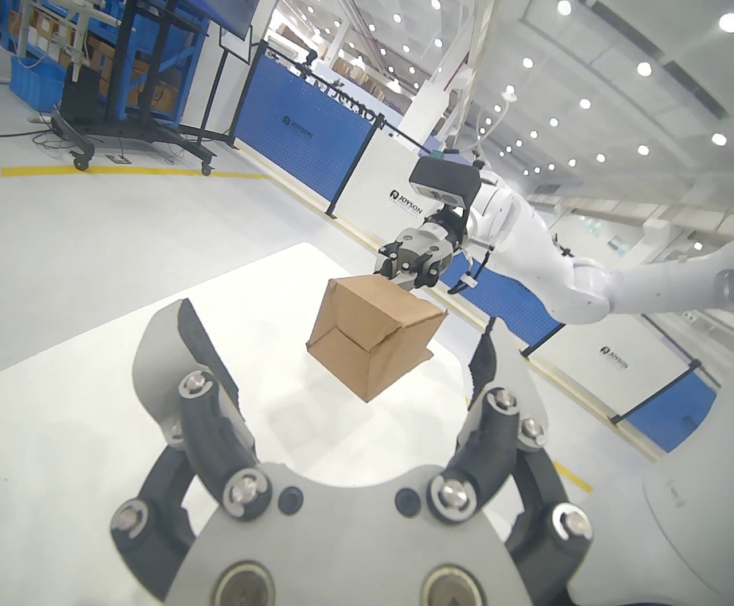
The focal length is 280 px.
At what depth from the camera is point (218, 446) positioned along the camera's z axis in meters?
0.068

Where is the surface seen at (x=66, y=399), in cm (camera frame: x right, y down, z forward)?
(-27.3, 8.8, 24.4)

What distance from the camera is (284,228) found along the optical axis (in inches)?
92.48

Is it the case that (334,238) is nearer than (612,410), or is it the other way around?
(334,238)

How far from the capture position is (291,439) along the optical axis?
352 millimetres

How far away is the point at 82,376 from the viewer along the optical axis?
10.48 inches

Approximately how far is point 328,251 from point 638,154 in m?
6.043

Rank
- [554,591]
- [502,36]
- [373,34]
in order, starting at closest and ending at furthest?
[554,591]
[502,36]
[373,34]

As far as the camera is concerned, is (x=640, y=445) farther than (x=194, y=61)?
Yes

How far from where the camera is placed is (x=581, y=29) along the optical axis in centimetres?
333.0

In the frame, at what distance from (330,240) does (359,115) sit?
53.49 inches

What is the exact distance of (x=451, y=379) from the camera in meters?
0.711

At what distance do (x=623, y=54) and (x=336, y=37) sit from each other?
4.674m

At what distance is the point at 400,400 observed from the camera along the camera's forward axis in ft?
1.766

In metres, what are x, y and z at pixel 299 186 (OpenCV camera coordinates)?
(-0.618, -1.472, 3.291)

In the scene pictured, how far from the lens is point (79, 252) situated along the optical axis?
3.624 ft

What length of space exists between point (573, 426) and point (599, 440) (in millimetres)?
415

